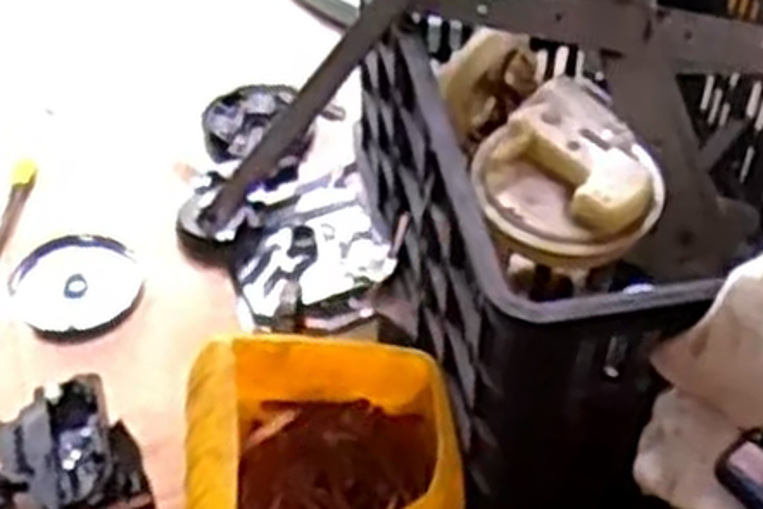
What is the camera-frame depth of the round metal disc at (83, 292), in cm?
105.9
